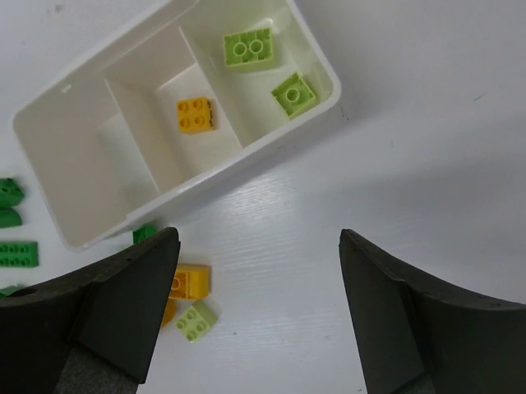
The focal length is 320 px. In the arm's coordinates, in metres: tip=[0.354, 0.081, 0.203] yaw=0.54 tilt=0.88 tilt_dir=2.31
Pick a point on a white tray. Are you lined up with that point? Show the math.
White tray: at (113, 163)
Going straight down, the gripper lands at: (309, 211)
Gap right in the image ≈ -0.224 m
Gap up in the image ≈ 0.053 m
Image right, in the arm's axes = (cos(yaw), sin(yaw)) = (cos(0.54), sin(0.54)) = (0.858, 0.514)
Image up, in the arm's axes = (-sin(yaw), cos(yaw)) = (-0.514, 0.858)
Move = gap right × image right + gap up × image up = -0.224 × (0.858, 0.514) + 0.053 × (-0.514, 0.858) = (-0.219, -0.070) m
Target = tip + move = (0.354, 0.081) + (-0.219, -0.070) = (0.135, 0.011) m
Length of the move = √((-0.219)² + (-0.070)²) = 0.230 m
Lined up (within 0.02 m)? 0.230 ≥ 0.02, so no
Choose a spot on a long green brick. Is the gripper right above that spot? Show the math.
Long green brick: at (20, 254)
Going straight down, the gripper lands at: (309, 211)
Gap right in the image ≈ -0.353 m
Gap up in the image ≈ -0.059 m
Image right, in the arm's axes = (cos(yaw), sin(yaw)) = (cos(0.54), sin(0.54)) = (0.858, 0.514)
Image up, in the arm's axes = (-sin(yaw), cos(yaw)) = (-0.514, 0.858)
Move = gap right × image right + gap up × image up = -0.353 × (0.858, 0.514) + (-0.059) × (-0.514, 0.858) = (-0.273, -0.232) m
Target = tip + move = (0.354, 0.081) + (-0.273, -0.232) = (0.081, -0.151) m
Length of the move = √((-0.273)² + (-0.232)²) = 0.358 m
Lined up (within 0.02 m)? 0.358 ≥ 0.02, so no
